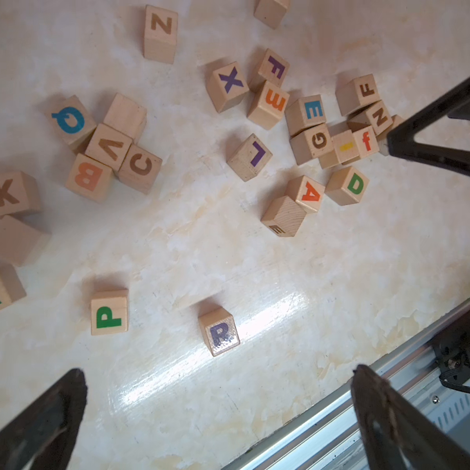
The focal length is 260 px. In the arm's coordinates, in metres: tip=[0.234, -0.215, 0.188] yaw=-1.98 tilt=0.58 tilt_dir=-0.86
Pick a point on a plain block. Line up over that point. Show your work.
Plain block: at (17, 242)
Where the gripper would land: (166, 292)
Offset right in the picture: about -0.119 m
Offset up in the picture: about 0.046 m
Picture right, in the arm's axes = (cos(yaw), sin(yaw)) = (cos(-1.98), sin(-1.98)) = (-0.398, -0.917)
Picture up, in the arm's axes = (-sin(yaw), cos(yaw)) = (0.917, -0.398)
Move = offset right * picture right + offset up * picture up = -0.119 * (-0.398, -0.917) + 0.046 * (0.917, -0.398) = (0.090, 0.091) m
Target = tip + move = (0.234, -0.215) + (0.090, 0.091) = (0.324, -0.124) m
Length of the move = sqrt(0.090^2 + 0.091^2) = 0.128 m
Already lined up (within 0.02 m)? 0.128 >= 0.02, so no
